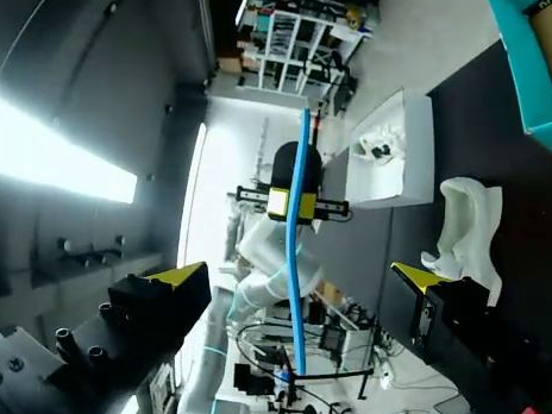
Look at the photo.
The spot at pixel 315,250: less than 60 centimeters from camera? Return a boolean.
False
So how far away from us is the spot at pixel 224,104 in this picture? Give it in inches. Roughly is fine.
196 inches.
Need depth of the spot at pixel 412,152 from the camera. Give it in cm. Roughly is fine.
52 centimeters.
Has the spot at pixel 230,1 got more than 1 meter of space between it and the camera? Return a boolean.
True
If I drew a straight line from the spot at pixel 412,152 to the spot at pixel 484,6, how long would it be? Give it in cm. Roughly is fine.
153 centimeters.
